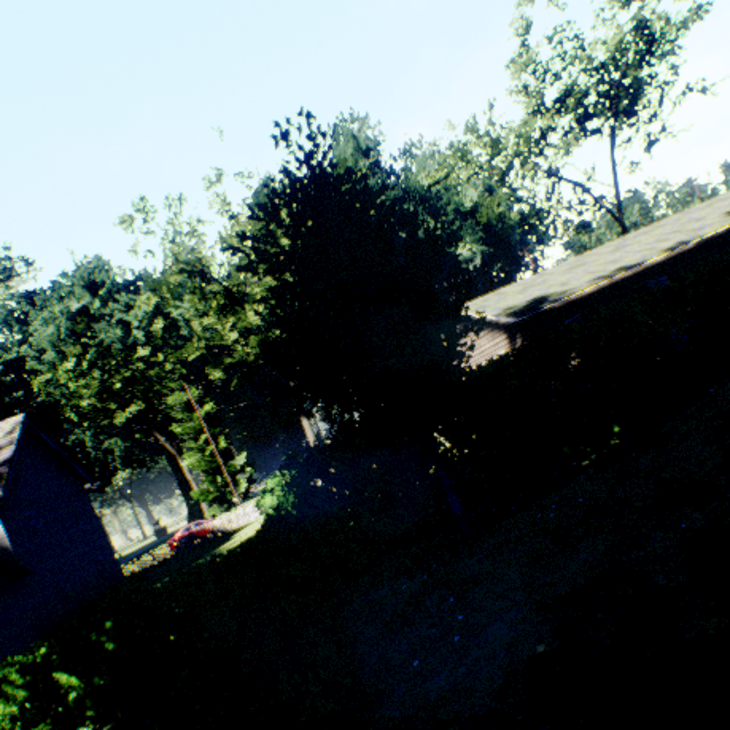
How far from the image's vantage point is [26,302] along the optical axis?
60409 mm

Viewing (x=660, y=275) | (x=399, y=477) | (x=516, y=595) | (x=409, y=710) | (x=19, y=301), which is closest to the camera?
(x=409, y=710)

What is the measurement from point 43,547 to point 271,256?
23.0 m

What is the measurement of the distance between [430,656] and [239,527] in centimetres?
3453

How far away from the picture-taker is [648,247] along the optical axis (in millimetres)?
25098

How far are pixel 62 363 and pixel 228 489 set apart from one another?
84.1 feet

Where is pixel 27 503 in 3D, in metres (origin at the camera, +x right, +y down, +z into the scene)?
(-16.62, 6.92, 25.66)

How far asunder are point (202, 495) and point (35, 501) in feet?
103

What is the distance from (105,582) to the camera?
29.3m

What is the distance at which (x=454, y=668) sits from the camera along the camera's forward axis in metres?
5.79

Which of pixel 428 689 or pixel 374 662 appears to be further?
pixel 374 662

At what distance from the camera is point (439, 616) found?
721 cm

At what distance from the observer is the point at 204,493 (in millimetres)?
56966

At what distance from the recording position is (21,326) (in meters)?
64.4

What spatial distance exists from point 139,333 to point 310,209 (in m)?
56.1

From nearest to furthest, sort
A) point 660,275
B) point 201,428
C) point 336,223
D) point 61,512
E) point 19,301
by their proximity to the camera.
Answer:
1. point 336,223
2. point 660,275
3. point 61,512
4. point 201,428
5. point 19,301

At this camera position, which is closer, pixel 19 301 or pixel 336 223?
pixel 336 223

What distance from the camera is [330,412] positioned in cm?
1061

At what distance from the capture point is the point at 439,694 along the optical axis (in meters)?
5.41

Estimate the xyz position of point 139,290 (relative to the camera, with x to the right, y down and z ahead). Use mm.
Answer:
(-28934, -9379, 68234)

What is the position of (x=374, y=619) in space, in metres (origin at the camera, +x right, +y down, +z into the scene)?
(0.17, 4.37, 8.41)

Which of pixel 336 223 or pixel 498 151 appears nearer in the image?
pixel 336 223

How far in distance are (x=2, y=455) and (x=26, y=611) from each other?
7.95 meters
